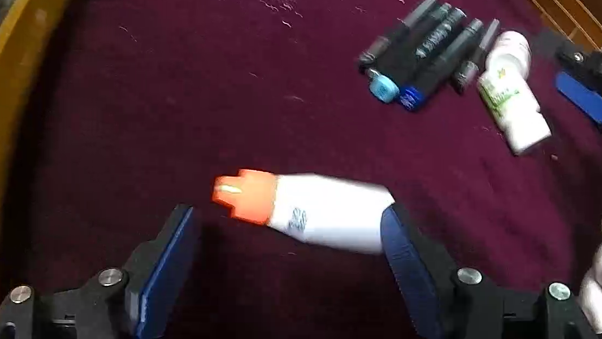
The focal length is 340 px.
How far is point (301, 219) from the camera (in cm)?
12.6
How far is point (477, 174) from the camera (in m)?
0.176
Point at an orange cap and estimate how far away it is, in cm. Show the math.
Location: (249, 193)
Opposite edges: (239, 219), (249, 169)
Size in the image = √((249 − 239)² + (219 − 169)²) = 51 px
True size ≈ 2.1 cm
Depth = focal length × true size / size in the image = 340 × 2.1 / 51 = 14.0 cm
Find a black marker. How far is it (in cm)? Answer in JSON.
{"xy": [473, 66], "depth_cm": 22.1}
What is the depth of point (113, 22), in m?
0.188
